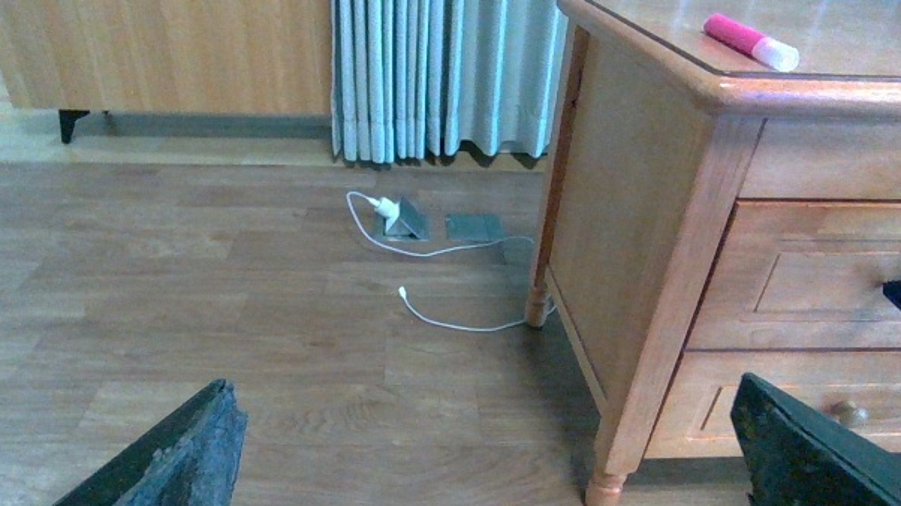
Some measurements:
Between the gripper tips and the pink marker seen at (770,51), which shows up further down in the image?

The gripper tips.

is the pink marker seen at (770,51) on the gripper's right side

Yes.

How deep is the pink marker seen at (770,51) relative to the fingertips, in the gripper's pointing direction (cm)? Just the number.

35.0

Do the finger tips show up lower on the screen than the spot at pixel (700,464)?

No.

